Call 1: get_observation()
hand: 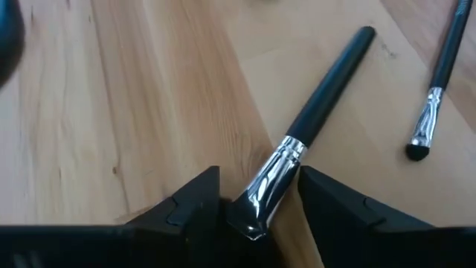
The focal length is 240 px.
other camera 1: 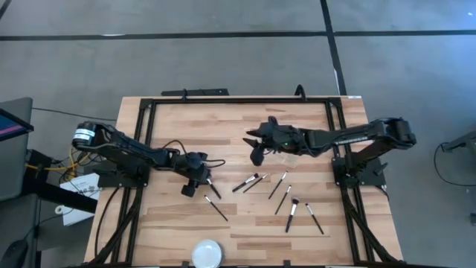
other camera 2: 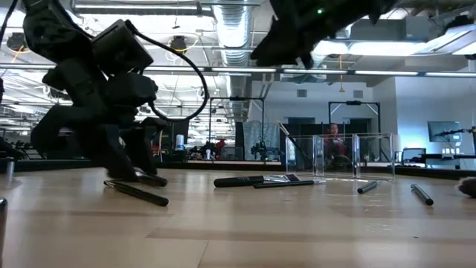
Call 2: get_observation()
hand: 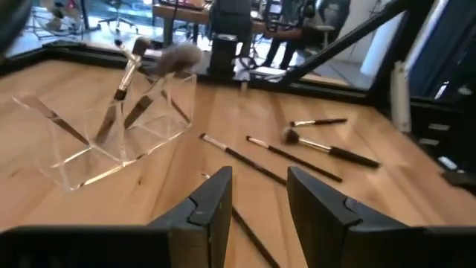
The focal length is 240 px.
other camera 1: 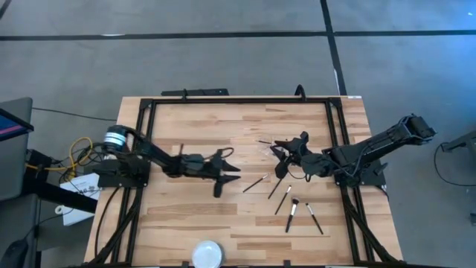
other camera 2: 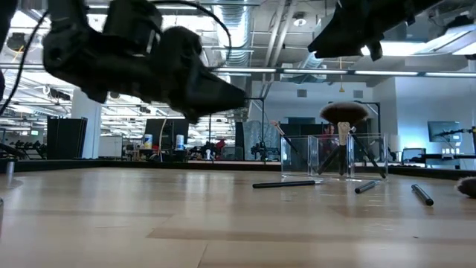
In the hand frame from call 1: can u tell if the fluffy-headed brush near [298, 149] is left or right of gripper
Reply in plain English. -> Hmm, right.
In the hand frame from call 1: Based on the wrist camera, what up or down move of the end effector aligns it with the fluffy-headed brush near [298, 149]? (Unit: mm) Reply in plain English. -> Move 17 millimeters up.
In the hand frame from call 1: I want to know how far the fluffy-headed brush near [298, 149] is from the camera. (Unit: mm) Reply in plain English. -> It's about 99 millimeters away.
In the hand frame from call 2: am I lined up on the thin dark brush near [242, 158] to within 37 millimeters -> No
